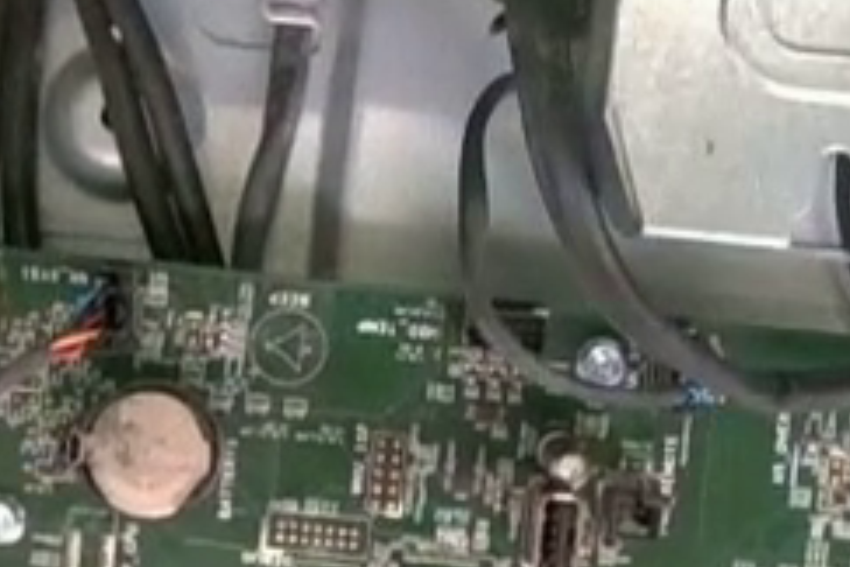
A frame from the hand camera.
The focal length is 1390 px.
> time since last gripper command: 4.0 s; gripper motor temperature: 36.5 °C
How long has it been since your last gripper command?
It has been 4.0 seconds since my last gripper command.
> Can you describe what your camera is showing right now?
I see part of an electronic device's interior, with a circuit board along the bottom and dark cables running in front of a metal casing.
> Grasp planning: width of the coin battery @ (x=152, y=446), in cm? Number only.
2.0
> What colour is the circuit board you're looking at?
Green
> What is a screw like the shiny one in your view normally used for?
It is used to fasten parts firmly together.
